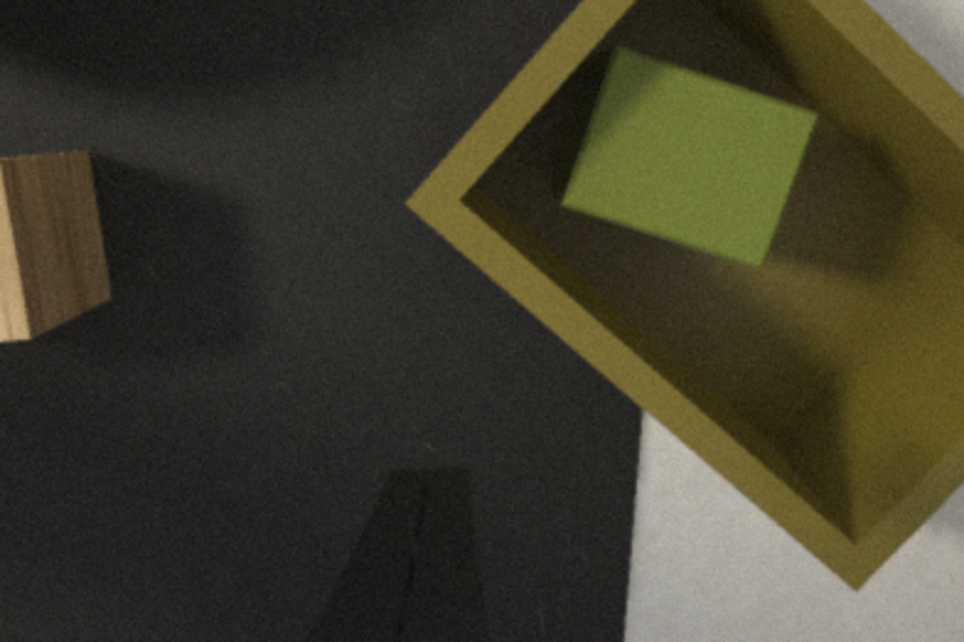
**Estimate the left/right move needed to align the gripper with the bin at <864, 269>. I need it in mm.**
110 mm to the right

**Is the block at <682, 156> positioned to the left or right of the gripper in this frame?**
right

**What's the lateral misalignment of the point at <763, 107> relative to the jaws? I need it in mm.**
67 mm to the right

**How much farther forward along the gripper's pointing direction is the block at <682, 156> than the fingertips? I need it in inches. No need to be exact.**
3 in

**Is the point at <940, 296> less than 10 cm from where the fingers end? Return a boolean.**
false

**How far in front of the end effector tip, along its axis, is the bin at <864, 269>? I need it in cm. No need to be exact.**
12 cm

